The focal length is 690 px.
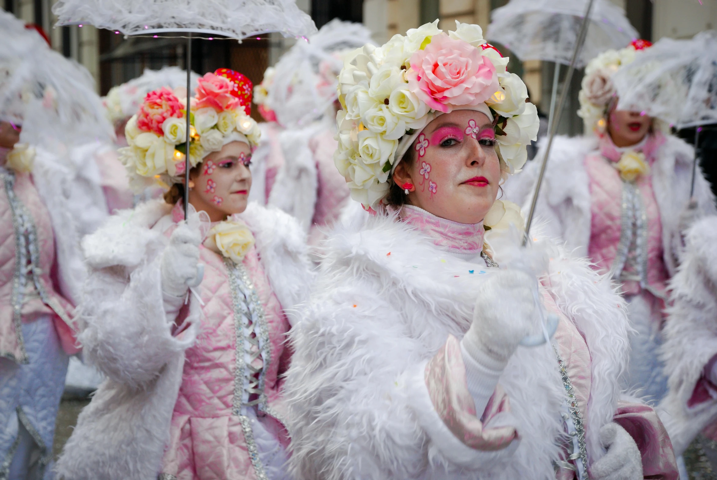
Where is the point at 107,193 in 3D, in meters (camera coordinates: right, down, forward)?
(-2.12, -0.40, 5.84)

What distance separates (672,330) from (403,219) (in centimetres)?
211

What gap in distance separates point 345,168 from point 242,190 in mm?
1023

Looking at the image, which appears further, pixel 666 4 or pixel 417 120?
pixel 666 4

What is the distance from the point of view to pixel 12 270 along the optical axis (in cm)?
358

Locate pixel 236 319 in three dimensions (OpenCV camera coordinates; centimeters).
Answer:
(-50, 32, 282)

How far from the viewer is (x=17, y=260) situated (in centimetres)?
360

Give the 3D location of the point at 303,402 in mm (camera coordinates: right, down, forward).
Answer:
(-151, 446, 1899)

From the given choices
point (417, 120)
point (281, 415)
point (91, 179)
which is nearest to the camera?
point (417, 120)

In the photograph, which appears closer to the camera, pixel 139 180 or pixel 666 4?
pixel 139 180

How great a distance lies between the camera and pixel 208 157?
2.99 metres

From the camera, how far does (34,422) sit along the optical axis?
3562 millimetres

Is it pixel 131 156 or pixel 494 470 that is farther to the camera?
pixel 131 156

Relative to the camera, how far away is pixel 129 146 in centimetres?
305

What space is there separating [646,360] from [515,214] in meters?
2.30

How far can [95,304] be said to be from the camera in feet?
8.85

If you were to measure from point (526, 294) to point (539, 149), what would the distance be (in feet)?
11.6

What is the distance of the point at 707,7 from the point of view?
5781 millimetres

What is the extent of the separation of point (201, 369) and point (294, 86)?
3.97 meters

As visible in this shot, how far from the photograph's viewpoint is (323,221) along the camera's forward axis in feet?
18.2

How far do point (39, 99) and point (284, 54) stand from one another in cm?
525

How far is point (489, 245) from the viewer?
7.08ft

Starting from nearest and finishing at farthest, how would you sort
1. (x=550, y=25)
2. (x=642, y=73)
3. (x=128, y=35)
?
(x=128, y=35), (x=642, y=73), (x=550, y=25)
